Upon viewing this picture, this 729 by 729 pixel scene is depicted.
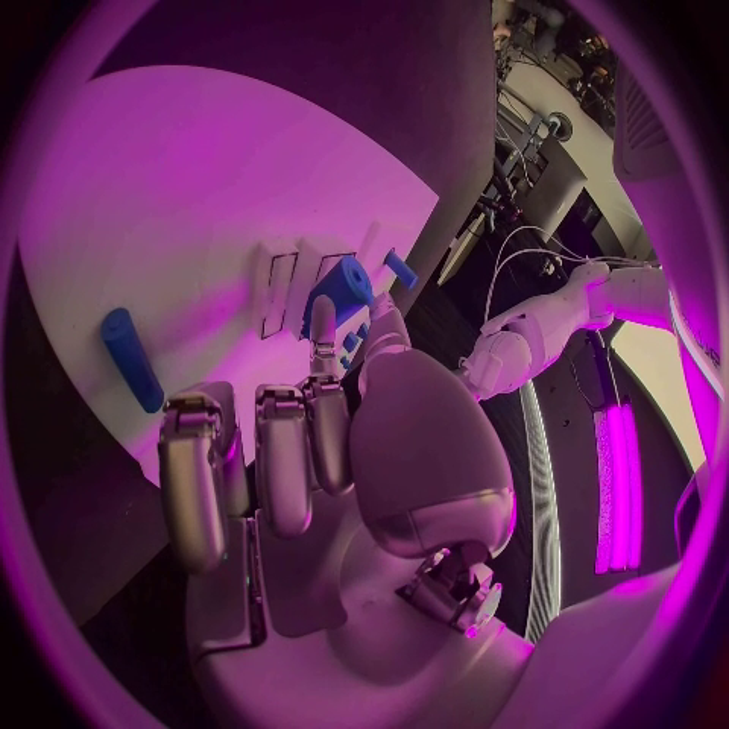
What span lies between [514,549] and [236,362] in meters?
1.920

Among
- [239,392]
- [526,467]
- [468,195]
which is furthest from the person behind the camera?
[526,467]

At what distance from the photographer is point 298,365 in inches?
9.60

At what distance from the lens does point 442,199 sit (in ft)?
0.931

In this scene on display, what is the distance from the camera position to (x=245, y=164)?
2.56 inches

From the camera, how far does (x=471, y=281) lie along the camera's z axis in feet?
8.099

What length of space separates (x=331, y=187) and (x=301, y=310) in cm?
7.3

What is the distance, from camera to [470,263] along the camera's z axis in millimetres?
2380

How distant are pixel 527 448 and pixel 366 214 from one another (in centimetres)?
289.0

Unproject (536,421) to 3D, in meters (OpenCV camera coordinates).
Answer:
(2.323, 0.603, 2.034)

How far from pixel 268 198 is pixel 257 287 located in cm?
4.5

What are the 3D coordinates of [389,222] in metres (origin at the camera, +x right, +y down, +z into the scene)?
(0.032, -0.120, 0.196)

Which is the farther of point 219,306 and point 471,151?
point 471,151

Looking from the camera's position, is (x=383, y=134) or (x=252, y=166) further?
(x=383, y=134)

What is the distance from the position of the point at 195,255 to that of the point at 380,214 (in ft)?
0.527

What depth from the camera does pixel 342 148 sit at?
0.097 meters

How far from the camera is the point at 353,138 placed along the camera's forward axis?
0.097m

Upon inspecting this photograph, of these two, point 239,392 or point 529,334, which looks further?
point 529,334

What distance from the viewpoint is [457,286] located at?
2550mm

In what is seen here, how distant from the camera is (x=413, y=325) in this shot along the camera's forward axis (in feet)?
5.605

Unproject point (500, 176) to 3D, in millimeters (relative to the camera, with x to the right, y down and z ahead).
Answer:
(495, -525, 499)

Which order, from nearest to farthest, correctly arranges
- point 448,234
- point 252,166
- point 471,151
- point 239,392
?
point 252,166 < point 239,392 < point 471,151 < point 448,234

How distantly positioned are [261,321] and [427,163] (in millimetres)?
216
